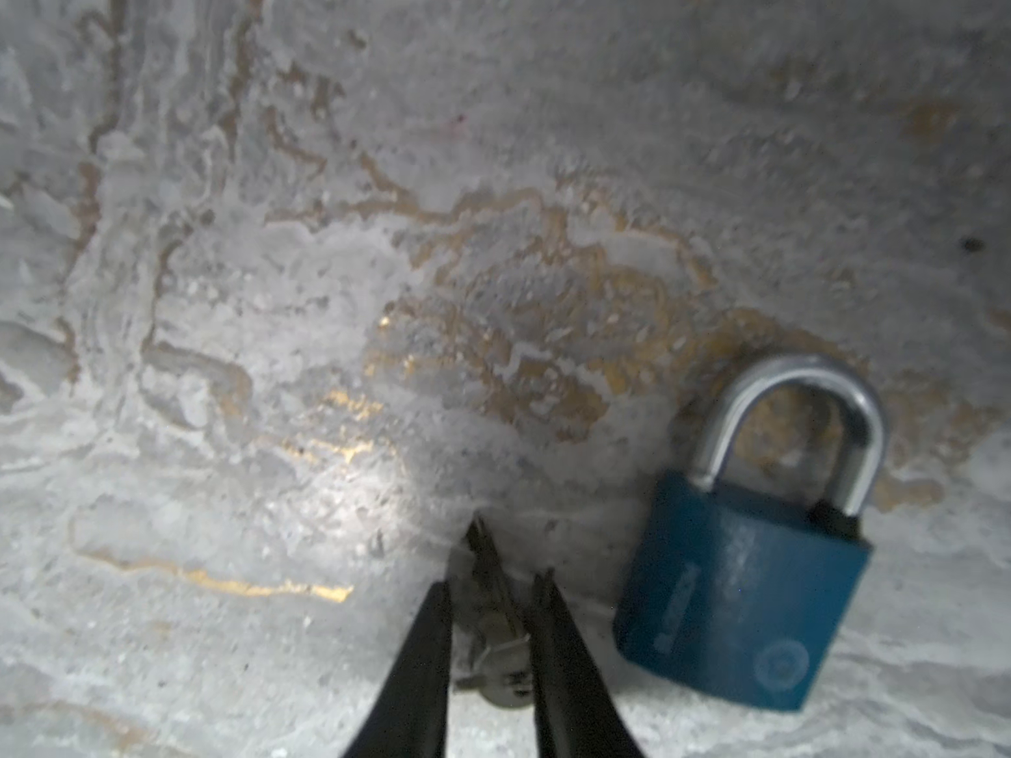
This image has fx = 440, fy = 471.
> Longest side of the padlock at x=749, y=567 — how long? (in cm) No need to be exact.
About 6 centimeters
> Could you estimate how far the padlock at x=749, y=567 is from the camera? (in cm) No need to be exact.
About 8 centimeters
